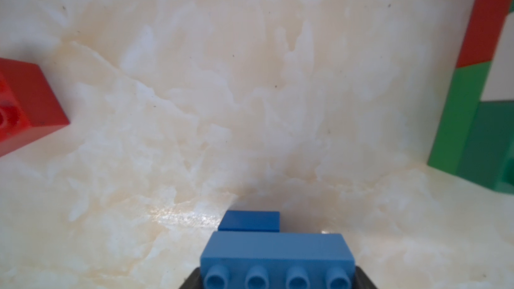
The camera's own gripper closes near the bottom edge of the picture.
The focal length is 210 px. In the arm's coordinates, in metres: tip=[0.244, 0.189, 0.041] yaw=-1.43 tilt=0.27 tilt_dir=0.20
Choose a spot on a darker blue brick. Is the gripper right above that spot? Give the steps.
Darker blue brick: pixel (249, 221)
Spot straight below the gripper: (278, 284)
Error right in the image ≈ -0.015 m
Error up in the image ≈ 0.019 m
Image right, in the arm's axes = (cos(yaw), sin(yaw)) = (cos(-1.43), sin(-1.43)) = (0.140, -0.990)
Image up, in the arm's axes = (-sin(yaw), cos(yaw)) = (0.990, 0.140)
Move = error right × image right + error up × image up = -0.015 × (0.140, -0.990) + 0.019 × (0.990, 0.140) = (0.017, 0.018) m
Goal = tip + move = (0.244, 0.189) + (0.017, 0.018) = (0.261, 0.207) m
Distance to move = √(0.017² + 0.018²) = 0.025 m
Lined up (within 0.02 m)? 0.025 ≥ 0.02, so no
